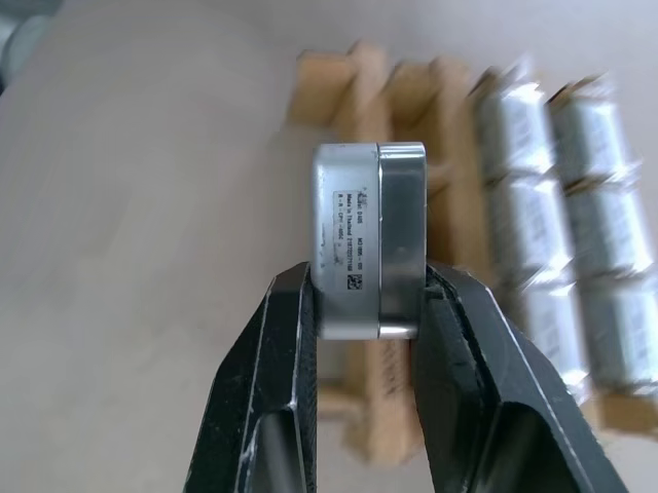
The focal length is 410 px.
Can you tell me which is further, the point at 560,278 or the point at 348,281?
the point at 560,278

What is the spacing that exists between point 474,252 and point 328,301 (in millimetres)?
111

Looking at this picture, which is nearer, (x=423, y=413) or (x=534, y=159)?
(x=423, y=413)

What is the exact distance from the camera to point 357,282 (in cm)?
8.5

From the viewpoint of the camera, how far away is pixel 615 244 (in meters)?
0.18

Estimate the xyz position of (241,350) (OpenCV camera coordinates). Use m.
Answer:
(-0.014, 0.017, 0.067)

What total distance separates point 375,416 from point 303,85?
0.475ft

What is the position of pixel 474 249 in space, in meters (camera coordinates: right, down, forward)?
(0.065, 0.001, 0.175)

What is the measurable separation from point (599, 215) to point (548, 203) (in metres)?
0.03

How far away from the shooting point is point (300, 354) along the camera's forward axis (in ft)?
0.21

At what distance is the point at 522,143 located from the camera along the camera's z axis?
0.593ft

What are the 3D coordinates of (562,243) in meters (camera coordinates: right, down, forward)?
(0.102, -0.001, 0.172)

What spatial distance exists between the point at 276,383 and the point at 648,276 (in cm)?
18.6

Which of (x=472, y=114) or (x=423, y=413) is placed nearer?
(x=423, y=413)

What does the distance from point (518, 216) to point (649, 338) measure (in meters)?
0.07

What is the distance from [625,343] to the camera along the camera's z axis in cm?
16.9

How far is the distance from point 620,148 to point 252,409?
0.21 metres

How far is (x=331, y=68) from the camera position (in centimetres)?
18.2

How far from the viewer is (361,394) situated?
0.15 meters

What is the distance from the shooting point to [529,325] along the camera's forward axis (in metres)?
0.16

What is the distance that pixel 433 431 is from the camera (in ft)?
0.23
